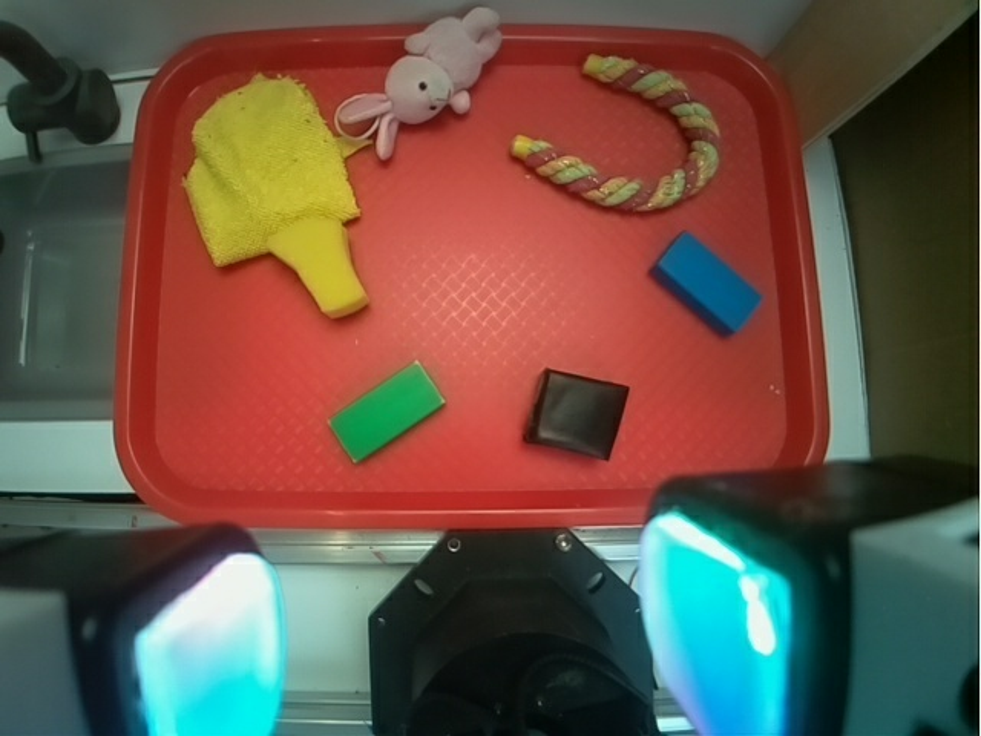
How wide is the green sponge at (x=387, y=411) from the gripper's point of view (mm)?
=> ~29 mm
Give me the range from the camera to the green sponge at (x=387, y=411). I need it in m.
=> ~0.279 m
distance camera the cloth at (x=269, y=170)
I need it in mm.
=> ~279 mm
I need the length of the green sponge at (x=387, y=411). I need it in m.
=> ~0.060 m
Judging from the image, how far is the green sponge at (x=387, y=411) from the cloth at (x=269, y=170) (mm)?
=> ~151 mm
